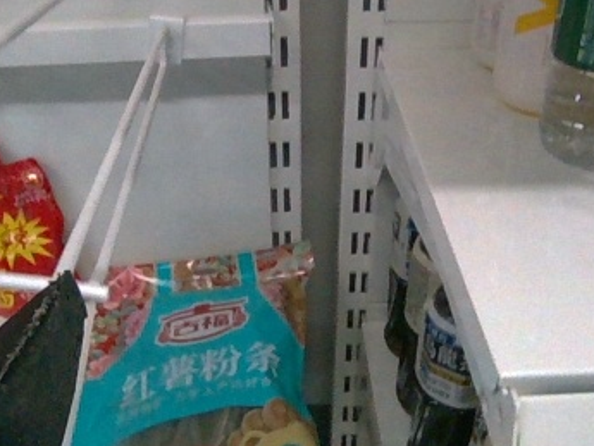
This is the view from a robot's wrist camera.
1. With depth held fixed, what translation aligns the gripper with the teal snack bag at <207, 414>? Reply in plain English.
Move the gripper 74 mm left and 346 mm down.
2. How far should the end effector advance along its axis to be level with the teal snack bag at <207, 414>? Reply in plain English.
I'd say 261 mm.
